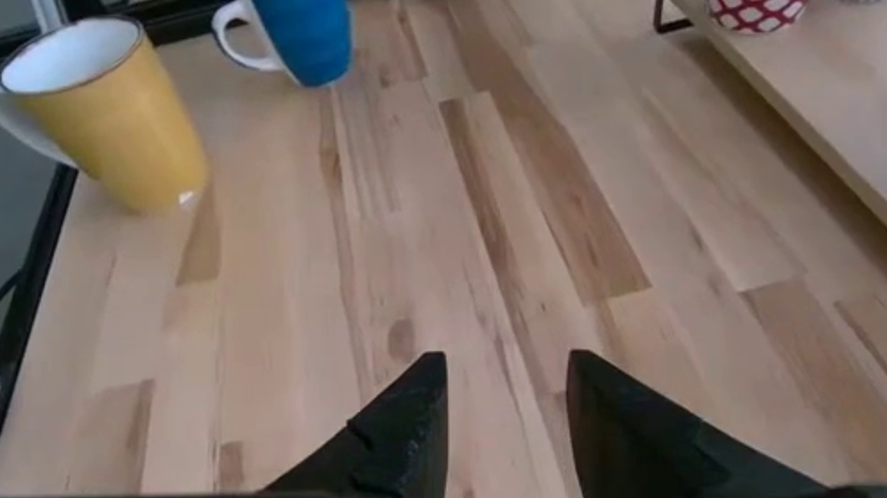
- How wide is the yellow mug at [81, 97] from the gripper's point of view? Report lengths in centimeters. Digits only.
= 10.2
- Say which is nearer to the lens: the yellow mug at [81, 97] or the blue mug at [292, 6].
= yellow mug
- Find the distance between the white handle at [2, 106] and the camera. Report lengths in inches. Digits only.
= 15.6
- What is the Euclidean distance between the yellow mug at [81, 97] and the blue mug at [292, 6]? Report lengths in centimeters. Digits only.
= 17.6
